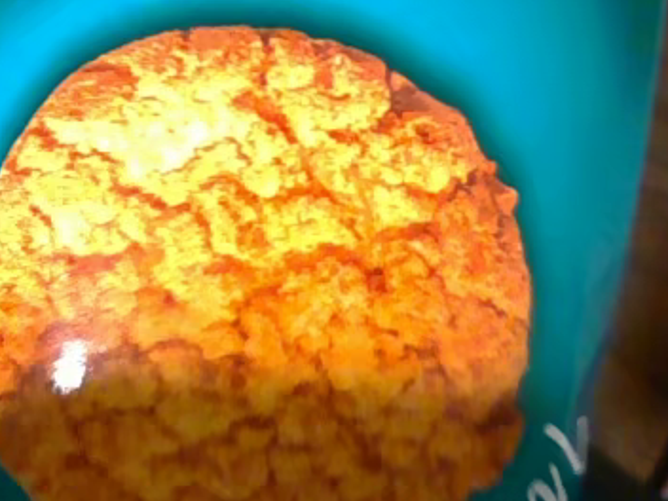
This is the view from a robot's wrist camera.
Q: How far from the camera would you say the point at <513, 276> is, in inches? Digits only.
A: 2.6
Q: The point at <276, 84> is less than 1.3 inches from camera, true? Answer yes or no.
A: No
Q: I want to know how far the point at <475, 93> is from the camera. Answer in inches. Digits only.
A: 2.5
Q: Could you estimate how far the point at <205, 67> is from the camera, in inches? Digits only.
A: 2.3
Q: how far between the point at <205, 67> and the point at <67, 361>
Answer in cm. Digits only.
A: 3.4
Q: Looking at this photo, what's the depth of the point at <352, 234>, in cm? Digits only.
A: 6.2
